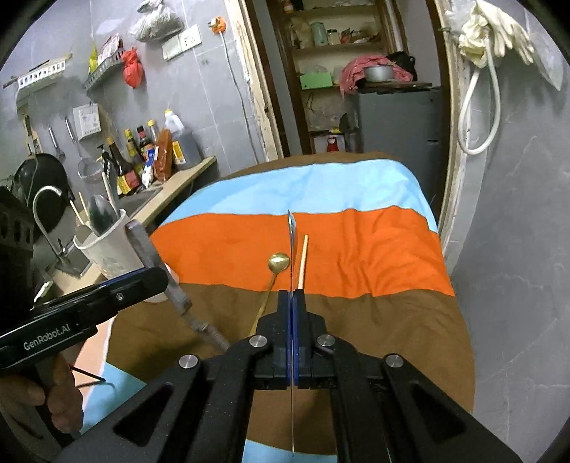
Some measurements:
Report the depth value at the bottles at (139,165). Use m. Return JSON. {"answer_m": 0.784}
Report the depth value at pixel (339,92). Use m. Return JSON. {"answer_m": 1.615}
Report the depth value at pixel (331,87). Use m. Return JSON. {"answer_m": 1.603}
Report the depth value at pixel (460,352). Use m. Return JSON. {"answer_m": 0.139}
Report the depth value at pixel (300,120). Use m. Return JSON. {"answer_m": 1.791}
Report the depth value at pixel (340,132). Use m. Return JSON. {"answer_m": 1.607}
